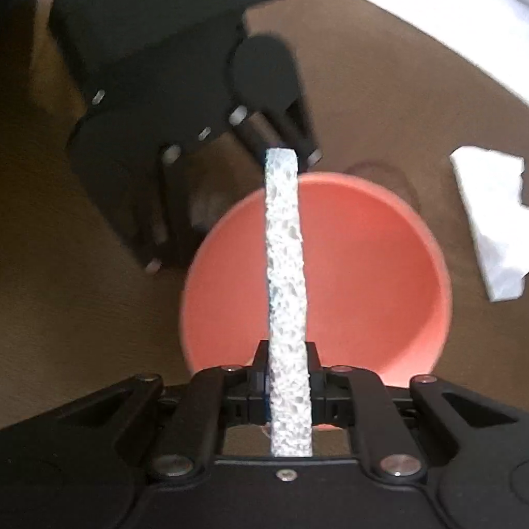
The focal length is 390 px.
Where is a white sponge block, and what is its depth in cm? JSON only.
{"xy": [289, 391], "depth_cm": 9.9}
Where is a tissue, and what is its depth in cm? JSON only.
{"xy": [511, 244], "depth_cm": 37.0}
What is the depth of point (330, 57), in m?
0.312
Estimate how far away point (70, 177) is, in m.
0.245
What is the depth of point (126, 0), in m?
0.072
